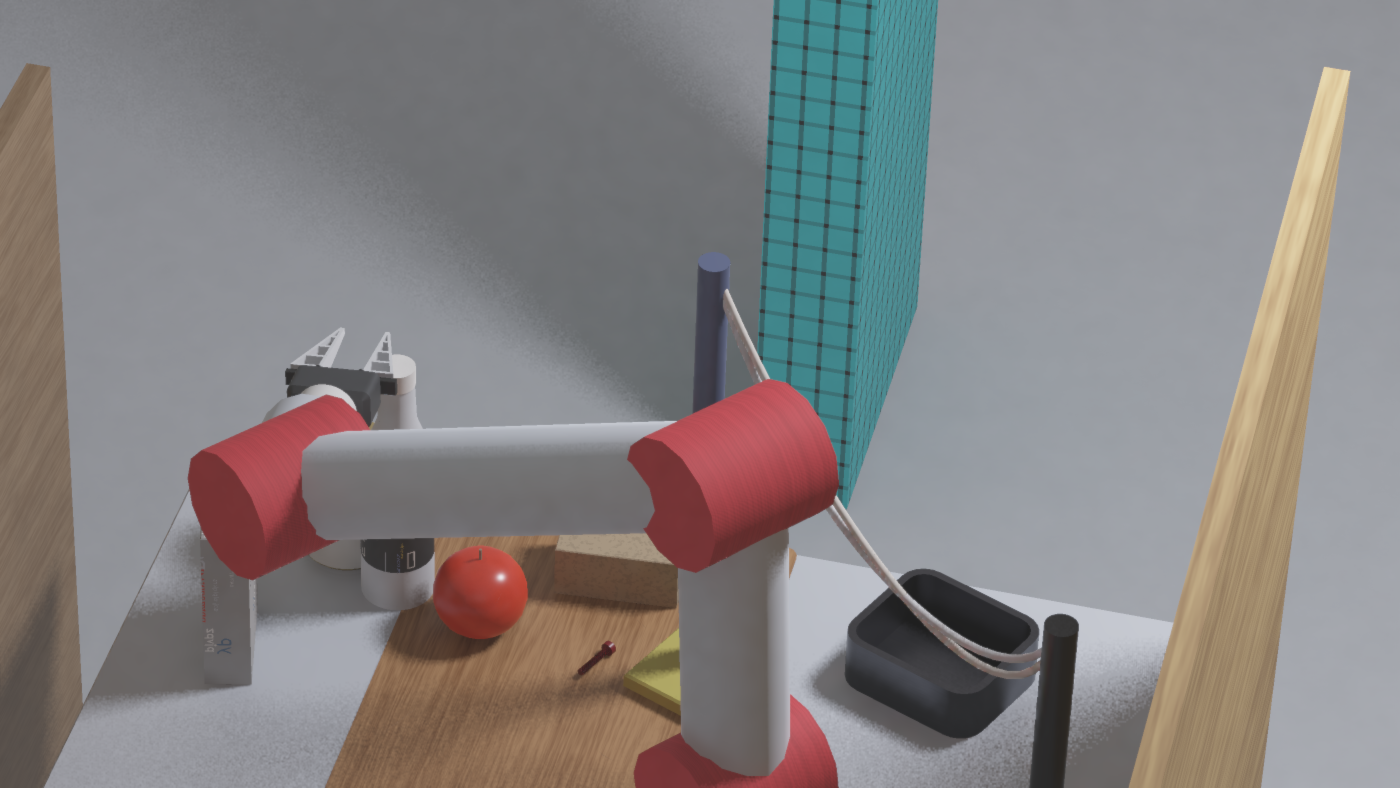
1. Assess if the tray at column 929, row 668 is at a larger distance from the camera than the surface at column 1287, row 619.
nope
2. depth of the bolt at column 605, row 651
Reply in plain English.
The bolt at column 605, row 651 has a depth from the camera of 4.62 meters.
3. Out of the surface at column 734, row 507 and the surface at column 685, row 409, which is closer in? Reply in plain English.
Between the surface at column 734, row 507 and the surface at column 685, row 409, the one that comes first in depth is the surface at column 734, row 507.
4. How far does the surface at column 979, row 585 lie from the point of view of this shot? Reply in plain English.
By my estimate, the surface at column 979, row 585 is 5.98 meters from the camera.
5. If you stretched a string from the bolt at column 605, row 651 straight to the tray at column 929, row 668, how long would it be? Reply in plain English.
The vector from the bolt at column 605, row 651 to the tray at column 929, row 668 has a length of 0.26 meters.
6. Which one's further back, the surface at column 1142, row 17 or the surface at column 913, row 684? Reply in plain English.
Seen from the camera, of the surface at column 1142, row 17 and the surface at column 913, row 684 the further one is the surface at column 1142, row 17.
